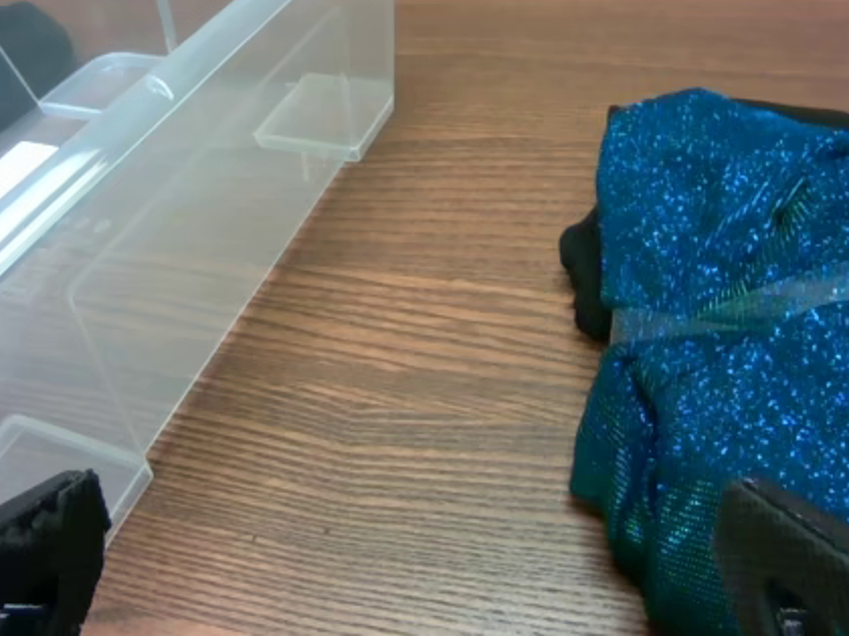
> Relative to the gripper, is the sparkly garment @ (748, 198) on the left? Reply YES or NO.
NO
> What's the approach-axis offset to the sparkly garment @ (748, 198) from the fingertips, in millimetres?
129 mm
